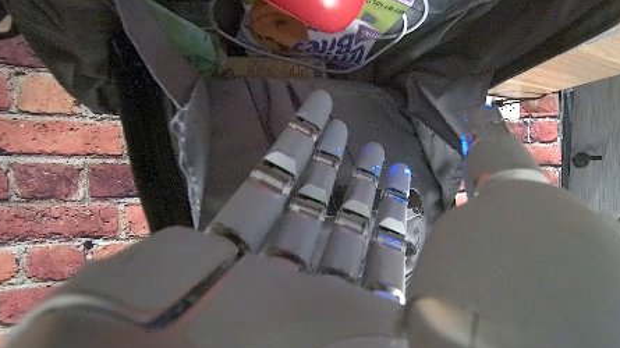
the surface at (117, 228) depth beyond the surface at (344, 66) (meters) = 0.288
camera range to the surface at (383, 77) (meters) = 0.368
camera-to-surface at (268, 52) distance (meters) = 0.350
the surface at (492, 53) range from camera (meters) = 0.239
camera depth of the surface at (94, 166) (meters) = 0.651
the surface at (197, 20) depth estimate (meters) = 0.294
